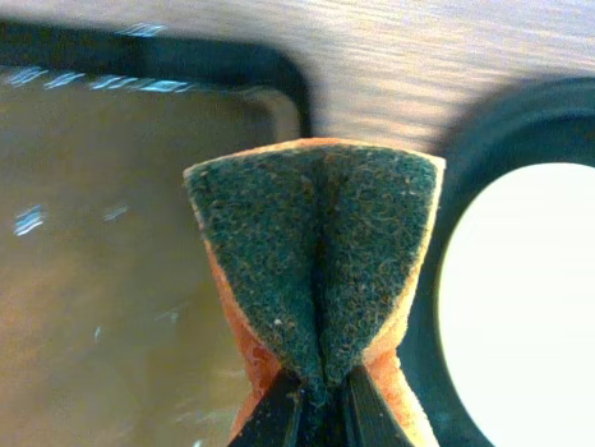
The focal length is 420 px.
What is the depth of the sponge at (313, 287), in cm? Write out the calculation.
True span: about 5.6 cm
Opposite edges: (312, 401), (315, 140)
Span in the image = sqrt((315 - 312)^2 + (401 - 140)^2) = 261 px
Distance from the camera = focal length * true span / span in the image = 420 * 5.6 / 261 = 9.0 cm
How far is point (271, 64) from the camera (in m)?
0.209
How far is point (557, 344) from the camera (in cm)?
26.0
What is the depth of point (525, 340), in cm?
25.4
